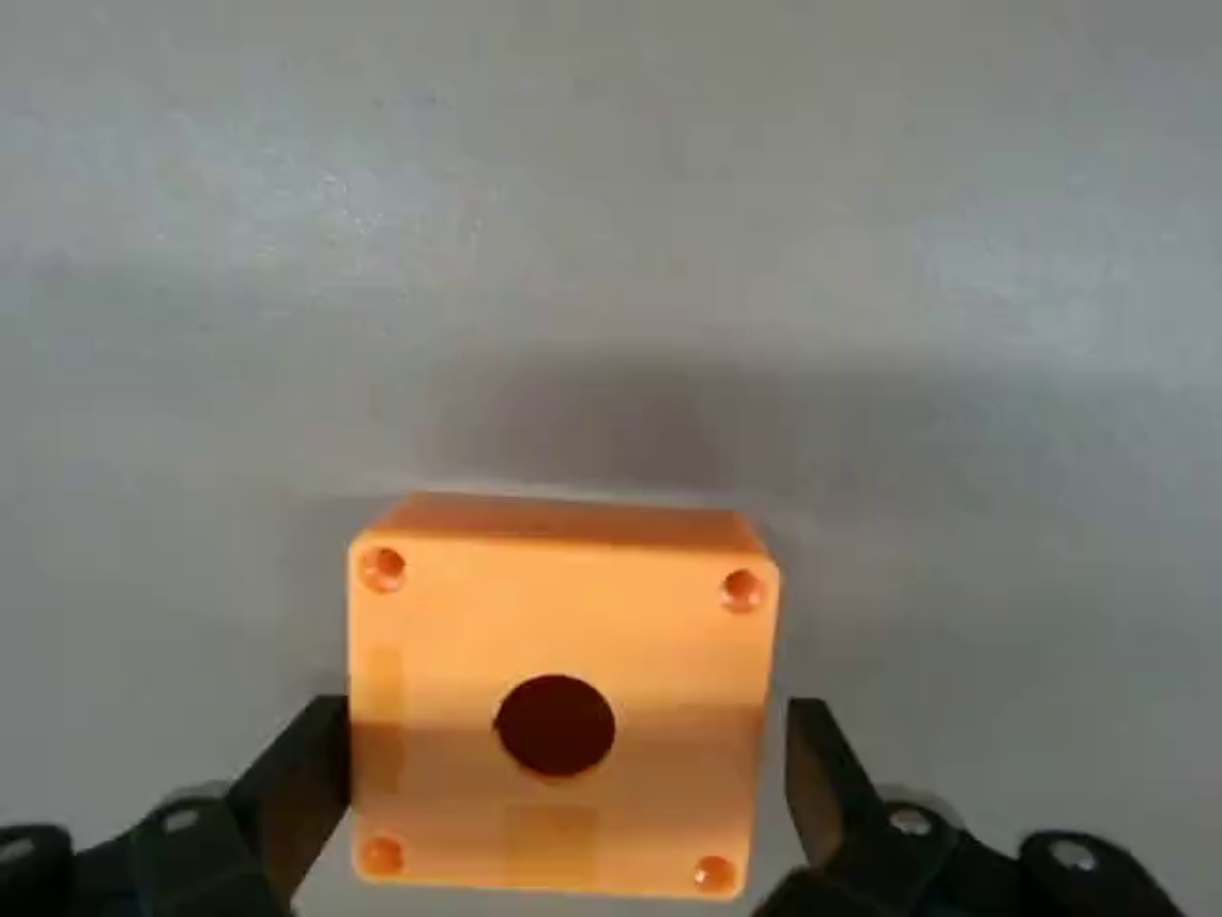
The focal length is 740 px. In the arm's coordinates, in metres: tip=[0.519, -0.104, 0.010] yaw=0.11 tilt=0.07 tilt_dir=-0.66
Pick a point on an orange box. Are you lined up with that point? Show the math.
Orange box: at (556, 805)
Spot straight below the gripper: (575, 709)
Offset right in the image ≈ -0.004 m
Offset up in the image ≈ -0.010 m
Image right, in the arm's axes = (cos(yaw), sin(yaw)) = (cos(0.11), sin(0.11)) = (0.994, 0.110)
Image up, in the arm's axes = (-sin(yaw), cos(yaw)) = (-0.110, 0.994)
Move = offset right × image right + offset up × image up = -0.004 × (0.994, 0.110) + (-0.010) × (-0.110, 0.994) = (-0.003, -0.010) m
New position = tip + move = (0.519, -0.104) + (-0.003, -0.010) = (0.516, -0.114) m
Length of the move = √((-0.003)² + (-0.010)²) = 0.010 m
Lined up (within 0.02 m)? 0.010 < 0.02, so yes
